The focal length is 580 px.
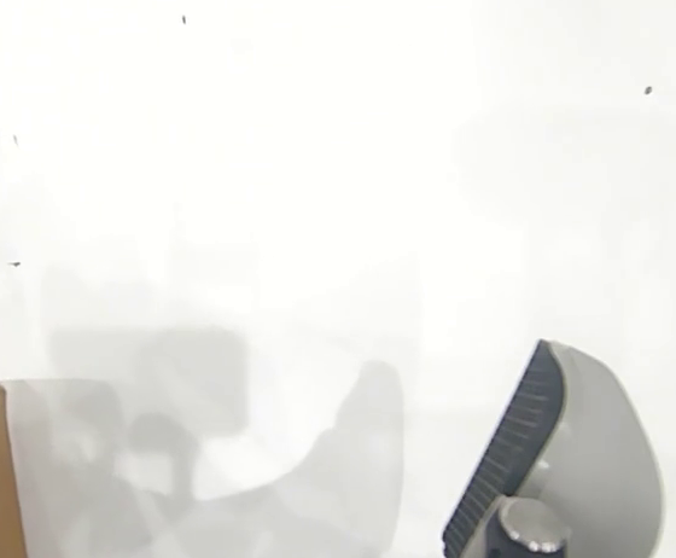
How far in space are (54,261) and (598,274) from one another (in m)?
0.183

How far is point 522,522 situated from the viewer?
0.266 ft

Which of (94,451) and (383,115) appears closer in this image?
(94,451)

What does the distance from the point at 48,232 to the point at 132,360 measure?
5.5 centimetres

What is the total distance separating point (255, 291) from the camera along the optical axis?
19.7 cm

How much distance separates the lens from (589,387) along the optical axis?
0.093m

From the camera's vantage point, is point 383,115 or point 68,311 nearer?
point 68,311

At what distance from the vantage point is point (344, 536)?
180mm

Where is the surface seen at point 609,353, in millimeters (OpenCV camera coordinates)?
(89, 26, 212)

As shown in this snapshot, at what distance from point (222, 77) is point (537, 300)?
133mm

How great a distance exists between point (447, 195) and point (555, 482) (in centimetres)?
14.5

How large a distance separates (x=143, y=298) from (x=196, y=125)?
6.6cm

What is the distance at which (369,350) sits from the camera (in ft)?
0.650

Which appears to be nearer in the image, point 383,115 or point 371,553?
point 371,553

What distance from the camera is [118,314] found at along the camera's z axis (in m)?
0.186

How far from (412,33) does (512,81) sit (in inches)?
1.55

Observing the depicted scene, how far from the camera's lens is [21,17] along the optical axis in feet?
0.691

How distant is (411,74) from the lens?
22.9 centimetres

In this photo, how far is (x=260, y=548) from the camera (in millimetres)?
174

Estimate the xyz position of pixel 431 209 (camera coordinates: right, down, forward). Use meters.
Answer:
(0.033, -0.022, 0.216)

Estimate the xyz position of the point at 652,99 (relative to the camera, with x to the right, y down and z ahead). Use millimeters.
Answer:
(110, -62, 242)
